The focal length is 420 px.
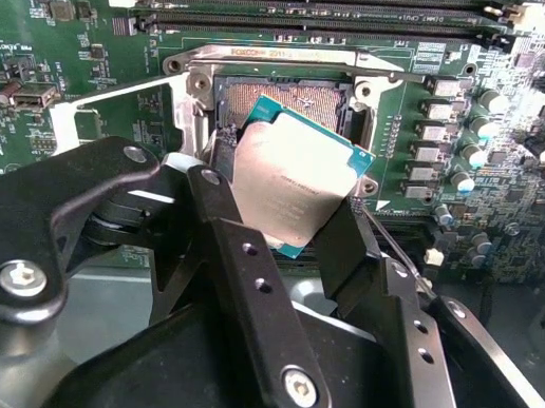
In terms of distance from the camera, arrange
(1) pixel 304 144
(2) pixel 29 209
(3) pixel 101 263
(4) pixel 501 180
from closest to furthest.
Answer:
(2) pixel 29 209 → (1) pixel 304 144 → (4) pixel 501 180 → (3) pixel 101 263

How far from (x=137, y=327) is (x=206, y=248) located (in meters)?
0.147

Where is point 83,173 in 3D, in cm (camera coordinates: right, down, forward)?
(-4.1, -0.7, 8.8)

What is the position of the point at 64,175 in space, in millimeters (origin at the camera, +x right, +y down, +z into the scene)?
(-43, -6, 85)

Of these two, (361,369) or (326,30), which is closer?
(361,369)

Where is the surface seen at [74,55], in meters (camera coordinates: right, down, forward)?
(-0.085, -0.064, 0.175)

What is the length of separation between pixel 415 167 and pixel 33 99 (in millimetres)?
173

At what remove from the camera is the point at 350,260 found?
0.441 feet

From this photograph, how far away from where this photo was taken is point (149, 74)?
7.09 inches

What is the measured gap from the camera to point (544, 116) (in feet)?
0.631

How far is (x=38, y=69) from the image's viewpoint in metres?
0.177

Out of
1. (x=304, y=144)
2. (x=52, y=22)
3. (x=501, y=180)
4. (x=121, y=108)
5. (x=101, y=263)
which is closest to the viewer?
(x=304, y=144)

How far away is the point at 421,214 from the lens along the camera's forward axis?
0.223 metres

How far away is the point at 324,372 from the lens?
75 mm

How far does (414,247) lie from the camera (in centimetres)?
22.9

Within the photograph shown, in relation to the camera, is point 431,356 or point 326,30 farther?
point 326,30

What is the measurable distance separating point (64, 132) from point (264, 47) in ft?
0.282

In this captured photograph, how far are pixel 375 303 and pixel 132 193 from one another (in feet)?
0.220

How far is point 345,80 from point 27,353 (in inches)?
6.27

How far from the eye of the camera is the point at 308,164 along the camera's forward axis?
144mm

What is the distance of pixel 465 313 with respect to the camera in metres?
0.116

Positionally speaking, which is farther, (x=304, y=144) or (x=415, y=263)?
(x=415, y=263)

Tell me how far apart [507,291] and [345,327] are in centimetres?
20.4
